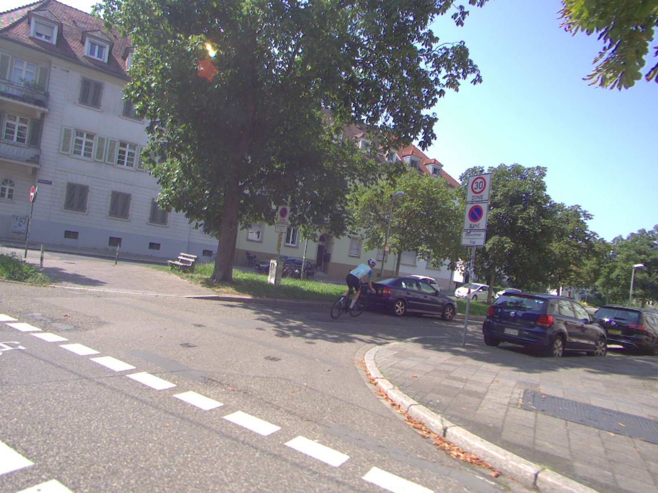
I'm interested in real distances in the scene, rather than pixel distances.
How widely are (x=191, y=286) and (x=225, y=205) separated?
304cm

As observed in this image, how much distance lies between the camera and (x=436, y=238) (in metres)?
19.9

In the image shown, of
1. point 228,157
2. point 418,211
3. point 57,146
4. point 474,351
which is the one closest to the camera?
point 474,351

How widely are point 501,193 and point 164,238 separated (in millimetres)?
22567

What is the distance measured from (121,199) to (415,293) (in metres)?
21.6

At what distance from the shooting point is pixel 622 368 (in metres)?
8.40

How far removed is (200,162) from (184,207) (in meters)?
4.06

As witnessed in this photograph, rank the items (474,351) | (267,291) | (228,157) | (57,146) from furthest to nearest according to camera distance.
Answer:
1. (57,146)
2. (267,291)
3. (228,157)
4. (474,351)

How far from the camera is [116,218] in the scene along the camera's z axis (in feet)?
87.8

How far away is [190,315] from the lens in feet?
27.7

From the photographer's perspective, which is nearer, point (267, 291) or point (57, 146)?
point (267, 291)

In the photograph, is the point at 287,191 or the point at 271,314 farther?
the point at 287,191

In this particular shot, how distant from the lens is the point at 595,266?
37.2 meters

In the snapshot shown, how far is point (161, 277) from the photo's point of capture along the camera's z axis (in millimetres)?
14397

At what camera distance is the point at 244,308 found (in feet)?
35.4

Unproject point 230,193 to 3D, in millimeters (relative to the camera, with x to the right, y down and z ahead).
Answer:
(-3423, -1758, 13922)

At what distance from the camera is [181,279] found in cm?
1458

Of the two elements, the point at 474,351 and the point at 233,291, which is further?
the point at 233,291

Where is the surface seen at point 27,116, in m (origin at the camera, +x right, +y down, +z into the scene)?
(-18.19, -7.55, 24.03)

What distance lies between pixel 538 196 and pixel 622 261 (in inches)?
662

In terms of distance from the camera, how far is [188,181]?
1540cm

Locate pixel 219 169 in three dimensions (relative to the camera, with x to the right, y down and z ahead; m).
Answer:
(-3.61, -2.44, 13.30)

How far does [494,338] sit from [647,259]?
133ft
